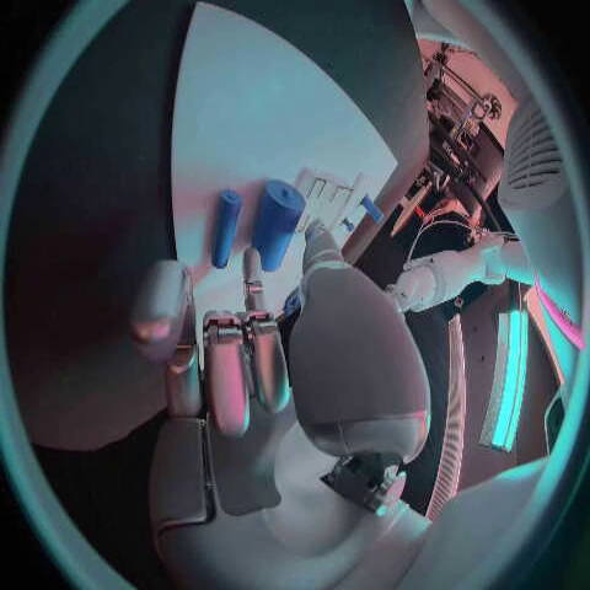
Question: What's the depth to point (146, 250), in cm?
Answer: Roughly 8.0 cm.

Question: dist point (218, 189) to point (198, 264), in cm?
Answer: 5.4 cm or so.

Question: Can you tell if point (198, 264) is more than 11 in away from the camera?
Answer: No.

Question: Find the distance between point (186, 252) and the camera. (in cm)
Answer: Roughly 10.6 cm from the viewpoint.

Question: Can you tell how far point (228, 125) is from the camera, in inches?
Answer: Close to 2.7 in.

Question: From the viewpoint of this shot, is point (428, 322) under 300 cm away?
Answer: Yes.

